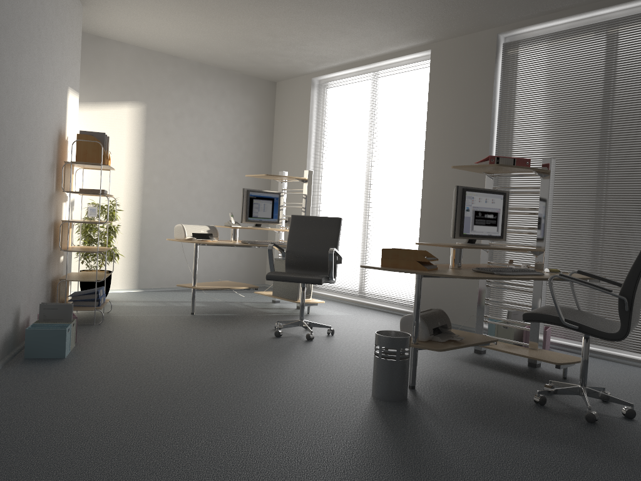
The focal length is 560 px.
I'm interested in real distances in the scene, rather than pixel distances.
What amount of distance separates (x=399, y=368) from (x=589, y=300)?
2.47 m

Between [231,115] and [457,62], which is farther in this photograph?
[231,115]

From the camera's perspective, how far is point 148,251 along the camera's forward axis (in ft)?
22.9

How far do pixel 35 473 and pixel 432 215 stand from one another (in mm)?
4637

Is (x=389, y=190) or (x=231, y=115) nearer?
(x=389, y=190)

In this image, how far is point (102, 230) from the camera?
259 inches

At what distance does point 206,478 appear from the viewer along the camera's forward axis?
2.11 metres

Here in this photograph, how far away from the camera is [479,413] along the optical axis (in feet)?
10.00

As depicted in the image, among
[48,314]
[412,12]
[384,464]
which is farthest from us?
[412,12]

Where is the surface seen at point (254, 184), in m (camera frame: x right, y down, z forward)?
(-0.95, -0.80, 7.97)

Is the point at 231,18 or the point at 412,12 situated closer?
the point at 412,12

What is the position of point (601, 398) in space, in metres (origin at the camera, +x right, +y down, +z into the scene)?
(1.62, 0.91, 3.20)

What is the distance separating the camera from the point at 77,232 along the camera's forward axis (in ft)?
21.0

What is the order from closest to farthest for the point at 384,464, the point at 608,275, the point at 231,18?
the point at 384,464
the point at 608,275
the point at 231,18

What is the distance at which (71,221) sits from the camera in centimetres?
464

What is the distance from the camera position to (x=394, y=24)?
18.1 ft

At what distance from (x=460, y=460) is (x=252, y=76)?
653cm

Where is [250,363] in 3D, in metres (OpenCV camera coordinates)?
(-0.48, 0.84, 3.80)

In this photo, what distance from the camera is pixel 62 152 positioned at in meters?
4.94

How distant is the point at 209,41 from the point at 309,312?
3.31 metres

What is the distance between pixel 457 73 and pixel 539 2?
1123 mm

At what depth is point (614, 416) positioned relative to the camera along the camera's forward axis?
3118mm

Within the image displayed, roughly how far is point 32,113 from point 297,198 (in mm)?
4194
